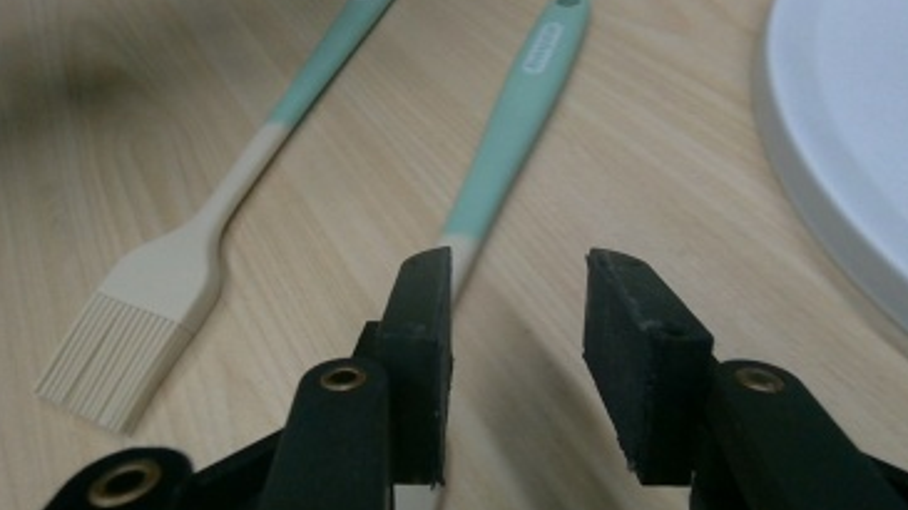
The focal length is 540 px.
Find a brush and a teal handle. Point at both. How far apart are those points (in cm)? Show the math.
Brush: at (148, 309), depth ≈ 14.2 cm
Teal handle: at (538, 73), depth ≈ 16.2 cm
Difference across the image ≈ 12.6 cm
Depth difference = 16.2 - 14.2 = 2.0 cm
Straight-line distance = √(difference across the image² + depth difference²) = √(12.6² + 2.0²) = 12.8 cm
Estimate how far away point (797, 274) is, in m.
0.128
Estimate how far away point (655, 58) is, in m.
0.170
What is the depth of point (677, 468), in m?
0.073
